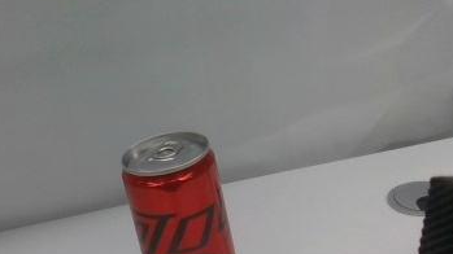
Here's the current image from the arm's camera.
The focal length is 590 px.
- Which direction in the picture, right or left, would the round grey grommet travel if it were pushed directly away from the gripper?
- right
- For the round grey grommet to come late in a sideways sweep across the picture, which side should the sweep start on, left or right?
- left
